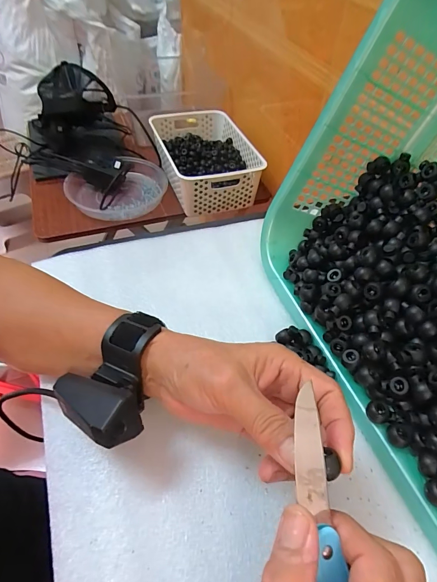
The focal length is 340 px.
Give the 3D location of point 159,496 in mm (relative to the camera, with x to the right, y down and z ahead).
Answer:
(-43, 149, 238)

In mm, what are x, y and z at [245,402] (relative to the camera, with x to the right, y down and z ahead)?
(16, 64, 189)

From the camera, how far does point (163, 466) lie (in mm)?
251

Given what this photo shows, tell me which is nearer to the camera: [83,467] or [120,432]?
[120,432]

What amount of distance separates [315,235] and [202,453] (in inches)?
10.27

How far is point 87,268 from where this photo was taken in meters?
0.38

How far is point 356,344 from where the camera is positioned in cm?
28.6

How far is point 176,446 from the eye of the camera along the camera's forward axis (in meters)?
0.26

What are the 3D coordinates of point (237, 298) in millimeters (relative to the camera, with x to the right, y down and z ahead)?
(22, 9, 368)

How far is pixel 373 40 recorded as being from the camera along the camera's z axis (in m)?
0.28

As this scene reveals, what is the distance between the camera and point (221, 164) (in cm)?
85.2

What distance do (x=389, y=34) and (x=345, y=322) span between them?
23.8cm

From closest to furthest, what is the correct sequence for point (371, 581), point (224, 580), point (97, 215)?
point (371, 581) < point (224, 580) < point (97, 215)

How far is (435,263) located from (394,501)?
0.20 m

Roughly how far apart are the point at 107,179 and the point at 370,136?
67.5cm

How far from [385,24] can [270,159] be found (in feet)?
3.02

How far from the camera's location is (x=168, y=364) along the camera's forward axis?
224 mm

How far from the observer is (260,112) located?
1.01 metres

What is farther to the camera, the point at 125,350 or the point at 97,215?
the point at 97,215

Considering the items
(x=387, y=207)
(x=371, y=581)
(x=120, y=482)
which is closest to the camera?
(x=371, y=581)

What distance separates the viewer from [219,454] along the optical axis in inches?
10.09

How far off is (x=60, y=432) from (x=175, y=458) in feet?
0.30

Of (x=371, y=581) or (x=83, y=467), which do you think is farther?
(x=83, y=467)
